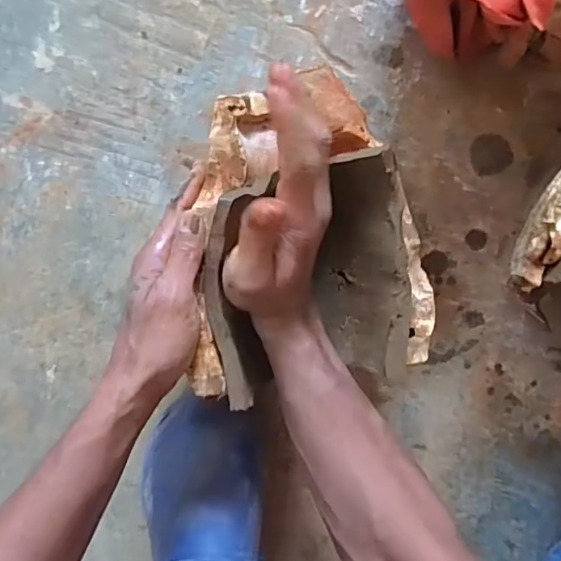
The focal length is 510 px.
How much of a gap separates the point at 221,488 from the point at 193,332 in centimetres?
17.3

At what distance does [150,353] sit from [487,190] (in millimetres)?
320

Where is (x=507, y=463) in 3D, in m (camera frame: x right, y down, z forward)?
(0.225, 0.178, 0.518)

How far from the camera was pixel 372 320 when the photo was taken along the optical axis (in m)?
0.396

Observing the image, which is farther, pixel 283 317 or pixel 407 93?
pixel 407 93

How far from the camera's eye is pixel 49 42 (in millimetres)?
421

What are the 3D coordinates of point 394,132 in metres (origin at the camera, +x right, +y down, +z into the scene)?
(0.102, -0.131, 0.441)

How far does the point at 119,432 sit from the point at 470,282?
32.2cm

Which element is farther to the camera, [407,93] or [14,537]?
[407,93]

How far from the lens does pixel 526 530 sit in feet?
1.749

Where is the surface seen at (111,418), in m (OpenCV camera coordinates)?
(-0.106, 0.085, 0.336)

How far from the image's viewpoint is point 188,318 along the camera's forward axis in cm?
34.5

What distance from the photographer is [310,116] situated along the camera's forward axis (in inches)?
12.45

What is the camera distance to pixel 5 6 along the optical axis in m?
0.415

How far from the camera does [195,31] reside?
421 mm

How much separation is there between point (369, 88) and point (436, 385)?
0.928 ft

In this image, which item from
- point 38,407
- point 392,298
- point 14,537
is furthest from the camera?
point 38,407

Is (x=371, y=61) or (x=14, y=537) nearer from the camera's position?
(x=14, y=537)

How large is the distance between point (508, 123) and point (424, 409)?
0.276m

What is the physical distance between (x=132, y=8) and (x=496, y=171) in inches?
13.58

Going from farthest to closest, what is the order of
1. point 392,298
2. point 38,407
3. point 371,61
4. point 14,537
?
1. point 38,407
2. point 371,61
3. point 392,298
4. point 14,537

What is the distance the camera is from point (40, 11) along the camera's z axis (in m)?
0.416

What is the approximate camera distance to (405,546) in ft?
1.109
